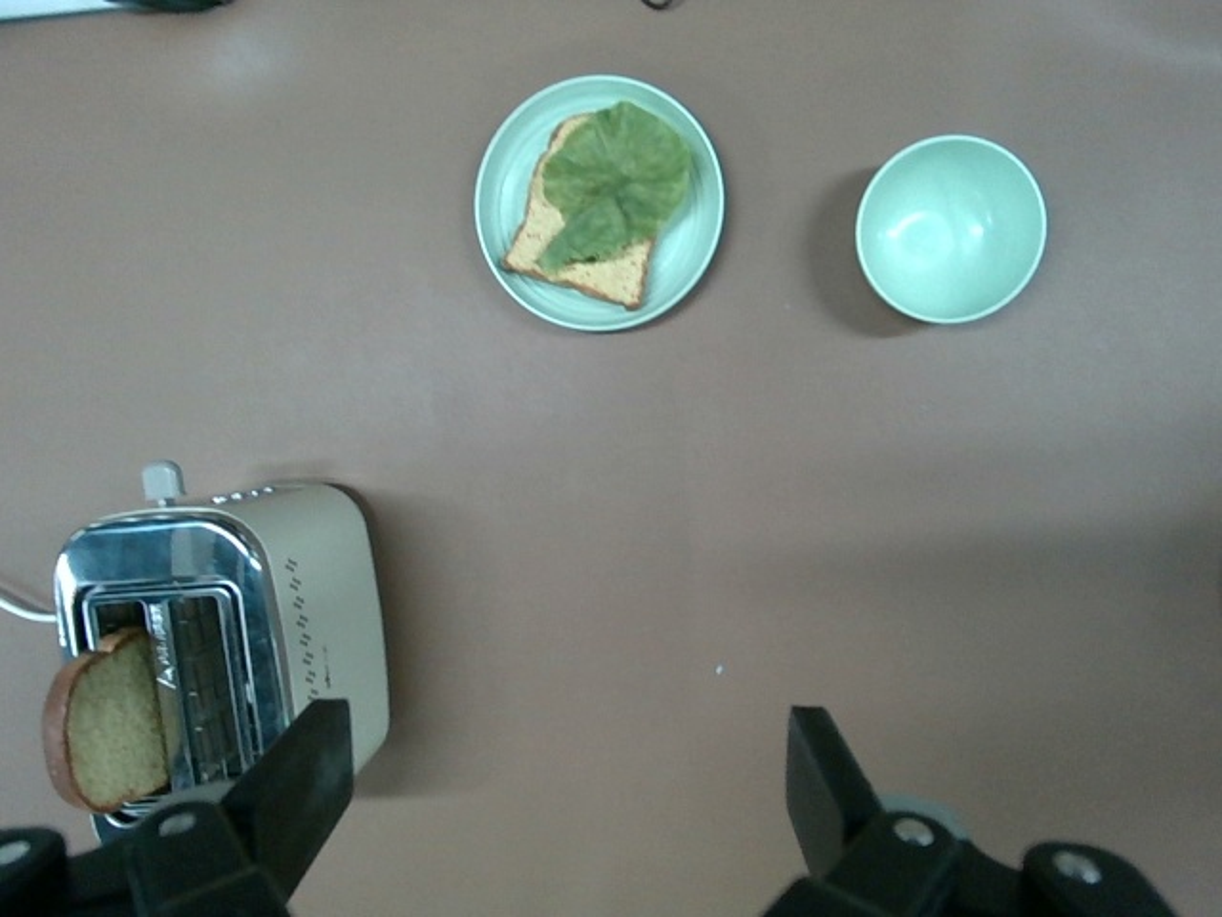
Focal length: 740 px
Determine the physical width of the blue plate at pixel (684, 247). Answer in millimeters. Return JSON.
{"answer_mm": 201}
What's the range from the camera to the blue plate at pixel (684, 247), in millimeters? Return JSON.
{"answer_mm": 600}
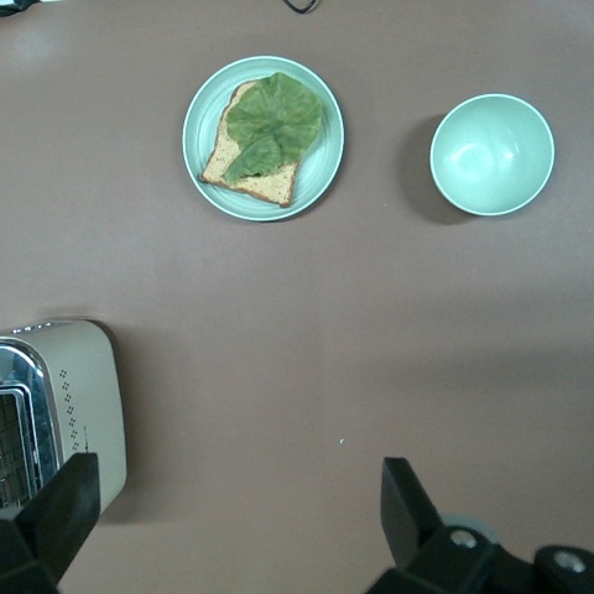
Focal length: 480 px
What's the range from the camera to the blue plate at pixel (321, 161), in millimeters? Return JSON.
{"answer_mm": 599}
